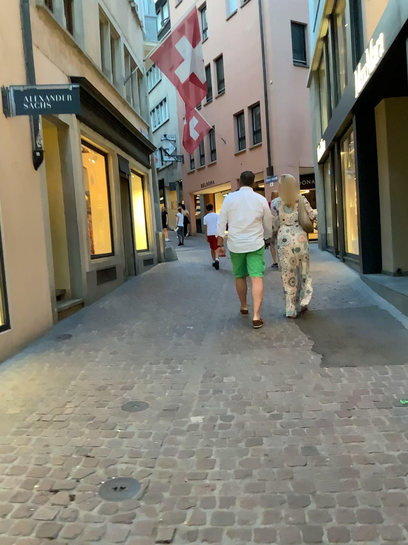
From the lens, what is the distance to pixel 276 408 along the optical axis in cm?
300

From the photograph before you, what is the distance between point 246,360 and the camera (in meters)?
4.06

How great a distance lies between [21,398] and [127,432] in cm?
115

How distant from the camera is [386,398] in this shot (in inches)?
117

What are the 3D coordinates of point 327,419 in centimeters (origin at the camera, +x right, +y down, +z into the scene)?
(76, 93, 276)

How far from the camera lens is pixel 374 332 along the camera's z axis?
14.6 ft

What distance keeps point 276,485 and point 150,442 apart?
2.77ft

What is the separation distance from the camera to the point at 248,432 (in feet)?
8.90

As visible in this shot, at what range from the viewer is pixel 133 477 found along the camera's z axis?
7.70 feet

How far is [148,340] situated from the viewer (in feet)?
16.1

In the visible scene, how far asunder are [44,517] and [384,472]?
1.60 meters

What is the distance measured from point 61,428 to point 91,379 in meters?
0.90

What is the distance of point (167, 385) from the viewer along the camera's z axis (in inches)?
141

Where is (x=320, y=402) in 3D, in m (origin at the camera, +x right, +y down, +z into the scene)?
(0.79, 0.91, 3.02)

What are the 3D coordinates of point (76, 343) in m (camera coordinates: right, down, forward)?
(-1.40, 0.84, 4.98)

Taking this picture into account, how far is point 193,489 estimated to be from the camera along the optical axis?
2.20 metres
